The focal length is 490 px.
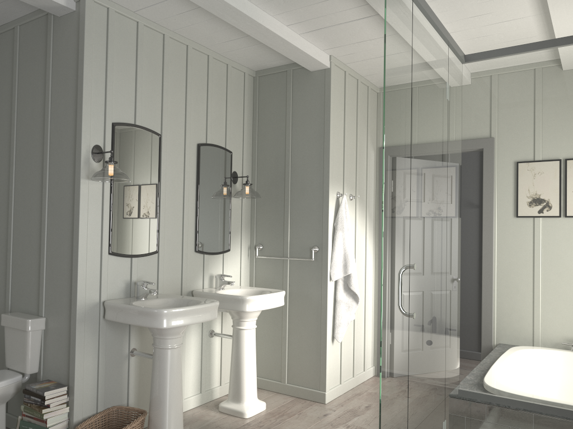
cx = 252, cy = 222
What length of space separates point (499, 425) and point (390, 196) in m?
0.81

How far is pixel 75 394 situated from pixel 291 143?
2.51 m

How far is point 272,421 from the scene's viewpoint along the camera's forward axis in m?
3.52

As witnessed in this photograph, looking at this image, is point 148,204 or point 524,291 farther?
point 148,204

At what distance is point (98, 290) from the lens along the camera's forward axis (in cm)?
305

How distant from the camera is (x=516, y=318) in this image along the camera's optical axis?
1520 mm

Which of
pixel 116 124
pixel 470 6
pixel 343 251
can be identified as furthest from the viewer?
pixel 343 251

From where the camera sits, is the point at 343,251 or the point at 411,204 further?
the point at 343,251

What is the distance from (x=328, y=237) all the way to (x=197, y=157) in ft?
3.97

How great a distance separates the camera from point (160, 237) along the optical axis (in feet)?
11.4

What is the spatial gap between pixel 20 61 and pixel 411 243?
116 inches

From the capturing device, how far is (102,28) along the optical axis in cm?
308

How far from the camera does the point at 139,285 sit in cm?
321

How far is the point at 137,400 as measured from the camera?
3.31m

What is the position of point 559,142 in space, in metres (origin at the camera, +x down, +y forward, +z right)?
(-0.24, 1.47, 0.91)

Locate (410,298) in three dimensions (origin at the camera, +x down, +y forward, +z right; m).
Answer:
(0.26, 1.71, 0.55)

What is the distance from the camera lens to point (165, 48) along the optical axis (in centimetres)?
350

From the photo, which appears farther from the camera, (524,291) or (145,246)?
(145,246)

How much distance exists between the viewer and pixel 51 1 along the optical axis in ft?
9.58

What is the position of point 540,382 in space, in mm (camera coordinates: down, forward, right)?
(479, 1477, 862)

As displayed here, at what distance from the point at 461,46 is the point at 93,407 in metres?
2.76

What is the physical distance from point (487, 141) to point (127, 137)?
7.48ft

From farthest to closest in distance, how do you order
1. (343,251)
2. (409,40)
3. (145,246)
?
(343,251) → (145,246) → (409,40)
